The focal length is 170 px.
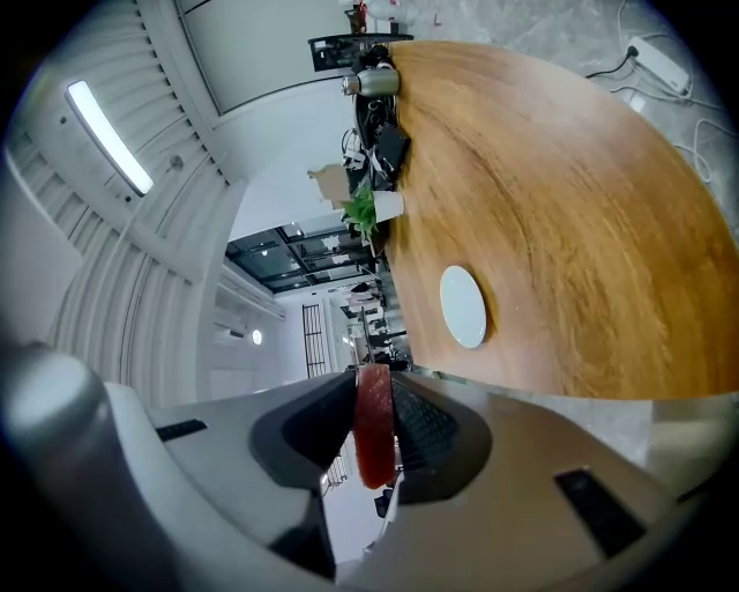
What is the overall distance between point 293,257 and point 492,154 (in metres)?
5.517

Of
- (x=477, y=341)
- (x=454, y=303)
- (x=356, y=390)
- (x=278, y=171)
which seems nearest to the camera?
(x=356, y=390)

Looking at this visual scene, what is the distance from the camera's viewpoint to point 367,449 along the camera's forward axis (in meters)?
0.084

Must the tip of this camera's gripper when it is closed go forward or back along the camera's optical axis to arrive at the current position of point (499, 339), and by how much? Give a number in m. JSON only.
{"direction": "forward", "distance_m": 0.125}

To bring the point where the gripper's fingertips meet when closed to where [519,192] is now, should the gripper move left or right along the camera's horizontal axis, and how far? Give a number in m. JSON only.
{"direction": "right", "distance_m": 0.168}

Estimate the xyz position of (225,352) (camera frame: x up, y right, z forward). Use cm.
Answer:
(-171.8, -411.8, 393.0)

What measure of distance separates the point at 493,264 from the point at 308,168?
11.503 ft

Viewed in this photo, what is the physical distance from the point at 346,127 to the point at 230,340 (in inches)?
232.69

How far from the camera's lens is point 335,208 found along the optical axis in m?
3.498

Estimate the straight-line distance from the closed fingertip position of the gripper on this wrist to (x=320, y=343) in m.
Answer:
6.608

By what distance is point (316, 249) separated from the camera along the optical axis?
499.9 centimetres

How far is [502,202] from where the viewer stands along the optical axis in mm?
176

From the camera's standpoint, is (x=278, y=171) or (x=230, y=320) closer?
(x=278, y=171)

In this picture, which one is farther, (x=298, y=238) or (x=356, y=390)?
(x=298, y=238)

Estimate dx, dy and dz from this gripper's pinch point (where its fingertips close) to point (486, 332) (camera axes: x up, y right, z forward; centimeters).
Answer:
(-1.8, 19.8, 15.7)

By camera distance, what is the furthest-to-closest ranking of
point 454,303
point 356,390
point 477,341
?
point 454,303, point 477,341, point 356,390

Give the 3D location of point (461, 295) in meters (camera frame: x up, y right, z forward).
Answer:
(-0.009, 0.168, 0.317)

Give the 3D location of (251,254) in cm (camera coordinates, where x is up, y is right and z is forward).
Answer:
(104.1, -356.5, 449.9)

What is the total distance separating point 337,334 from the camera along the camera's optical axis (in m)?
6.348

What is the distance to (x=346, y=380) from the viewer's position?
0.307 ft

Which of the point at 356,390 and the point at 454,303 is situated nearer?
the point at 356,390

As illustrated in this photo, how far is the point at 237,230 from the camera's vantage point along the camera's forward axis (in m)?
3.276

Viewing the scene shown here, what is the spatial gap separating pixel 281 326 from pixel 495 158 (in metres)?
7.330

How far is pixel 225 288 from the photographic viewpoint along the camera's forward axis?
4.251 meters

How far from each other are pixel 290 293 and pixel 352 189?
6435 mm

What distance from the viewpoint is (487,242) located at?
22.4 cm

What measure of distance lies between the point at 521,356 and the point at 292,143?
351.7 centimetres
